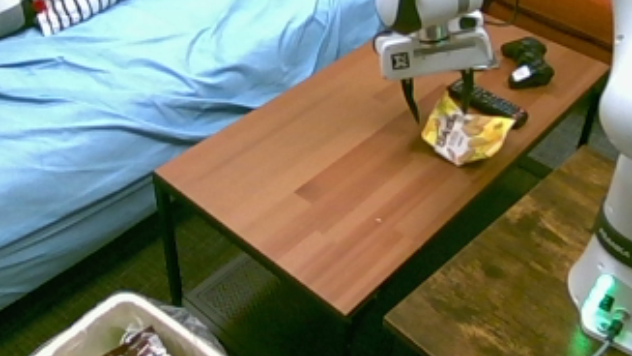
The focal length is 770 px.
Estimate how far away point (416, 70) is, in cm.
136.6
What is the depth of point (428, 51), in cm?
135.4
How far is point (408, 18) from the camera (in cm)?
116.8
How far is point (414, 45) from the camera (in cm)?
134.6
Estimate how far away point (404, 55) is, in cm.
135.7
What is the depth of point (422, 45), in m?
1.341
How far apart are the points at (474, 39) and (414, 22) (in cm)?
21.5
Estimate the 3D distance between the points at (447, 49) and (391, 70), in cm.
10.5
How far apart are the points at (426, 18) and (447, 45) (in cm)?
18.3
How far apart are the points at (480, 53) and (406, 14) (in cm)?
24.9
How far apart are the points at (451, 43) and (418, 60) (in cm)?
6.5
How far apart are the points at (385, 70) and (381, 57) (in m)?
0.027
